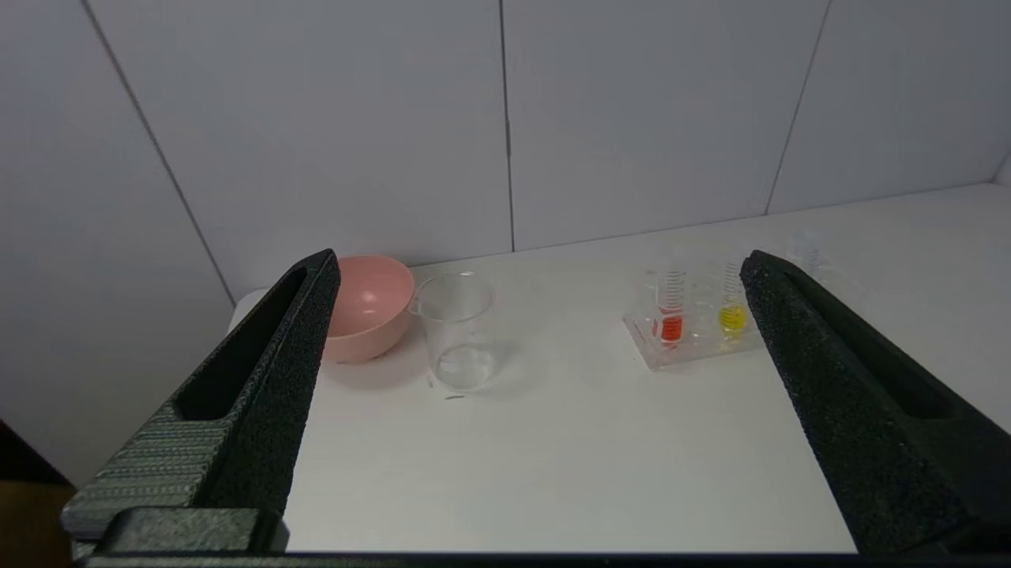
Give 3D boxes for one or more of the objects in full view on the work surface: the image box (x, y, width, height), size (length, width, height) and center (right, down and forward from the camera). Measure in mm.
- clear glass beaker: [410, 272, 87, 119], [83, 81, 80], [-54, 53, 553] mm

